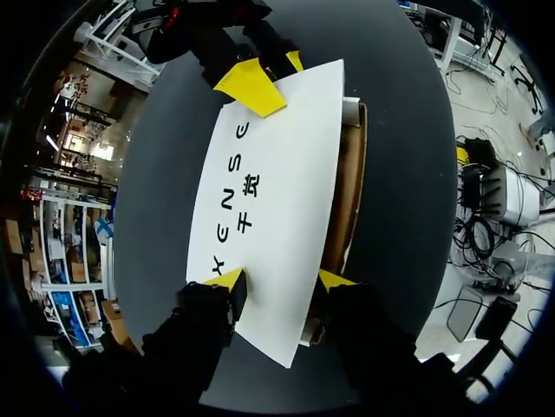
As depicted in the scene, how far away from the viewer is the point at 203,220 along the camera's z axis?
0.493 feet

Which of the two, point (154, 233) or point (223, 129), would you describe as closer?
point (223, 129)

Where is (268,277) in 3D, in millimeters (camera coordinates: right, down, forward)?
(-6, 42, 99)

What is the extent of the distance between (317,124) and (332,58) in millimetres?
157

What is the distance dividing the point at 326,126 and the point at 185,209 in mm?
212

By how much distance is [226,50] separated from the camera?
0.243 ft

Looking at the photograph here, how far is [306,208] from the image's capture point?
91 millimetres

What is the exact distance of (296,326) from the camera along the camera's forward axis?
85 millimetres

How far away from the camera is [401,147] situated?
0.132 metres

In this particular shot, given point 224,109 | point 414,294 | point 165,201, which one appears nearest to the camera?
point 414,294

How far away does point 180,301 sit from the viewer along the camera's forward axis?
0.064 m

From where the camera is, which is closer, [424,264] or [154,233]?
[424,264]

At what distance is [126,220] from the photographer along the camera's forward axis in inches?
13.00

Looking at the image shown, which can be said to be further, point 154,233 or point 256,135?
point 154,233

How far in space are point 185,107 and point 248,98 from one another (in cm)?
24.7

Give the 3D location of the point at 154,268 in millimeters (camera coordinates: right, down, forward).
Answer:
(-220, 112, 256)

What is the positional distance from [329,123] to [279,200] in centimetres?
5.1

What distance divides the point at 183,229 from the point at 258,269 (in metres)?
0.171

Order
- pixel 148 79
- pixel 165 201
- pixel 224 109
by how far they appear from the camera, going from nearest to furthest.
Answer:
pixel 224 109, pixel 165 201, pixel 148 79

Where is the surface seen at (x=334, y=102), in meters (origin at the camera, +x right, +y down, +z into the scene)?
(0.031, -0.057, 0.089)

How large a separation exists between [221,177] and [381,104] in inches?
6.52

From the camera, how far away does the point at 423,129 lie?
12.3 cm

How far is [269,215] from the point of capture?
4.10 inches
